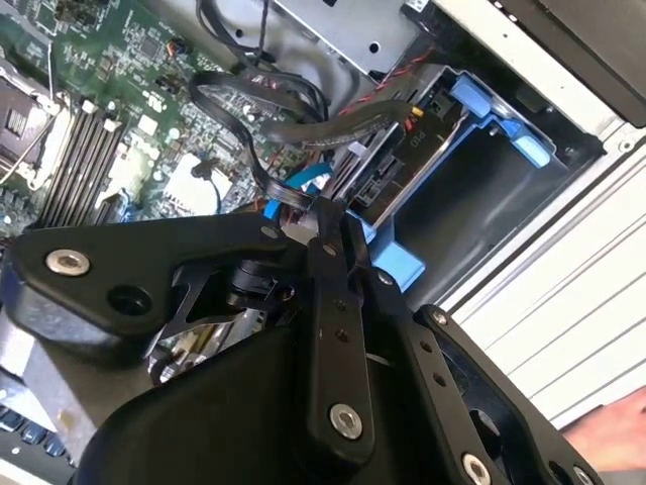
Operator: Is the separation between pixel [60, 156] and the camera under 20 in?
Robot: yes
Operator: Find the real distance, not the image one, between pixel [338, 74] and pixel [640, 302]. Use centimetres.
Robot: roughly 31.9 cm
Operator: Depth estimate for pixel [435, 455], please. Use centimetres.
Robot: roughly 6.8 cm
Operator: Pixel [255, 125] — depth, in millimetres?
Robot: roughly 311 mm
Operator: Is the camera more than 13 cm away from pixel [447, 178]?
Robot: yes
